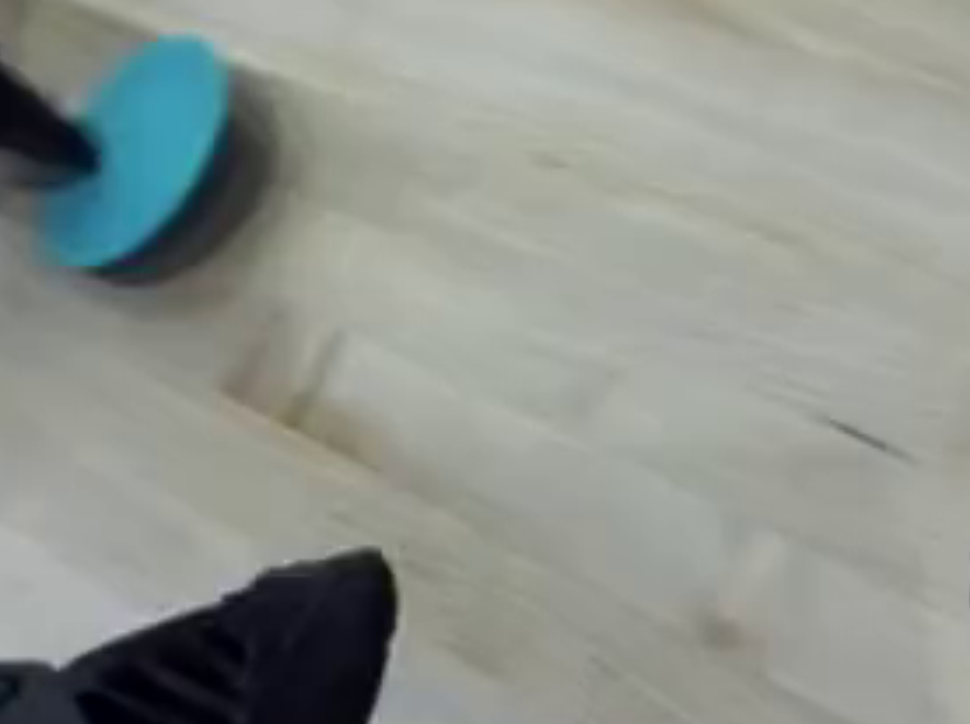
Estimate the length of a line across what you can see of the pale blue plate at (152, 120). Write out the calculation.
Physical span: about 11.1 cm
Opposite edges: (82, 266), (196, 38)
Apparent span = sqrt((196 - 82)^2 + (266 - 38)^2) = 255 px
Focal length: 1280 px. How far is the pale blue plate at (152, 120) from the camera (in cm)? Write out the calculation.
Depth = focal length * physical span / apparent span = 1280 * 11.1 / 255 = 55.7 cm
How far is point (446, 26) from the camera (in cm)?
55.9
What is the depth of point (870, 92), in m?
0.493
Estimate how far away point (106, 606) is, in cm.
51.0
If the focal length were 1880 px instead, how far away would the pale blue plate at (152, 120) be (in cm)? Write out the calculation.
Depth = focal length * physical span / apparent span = 1880 * 11.1 / 255 = 81.8 cm
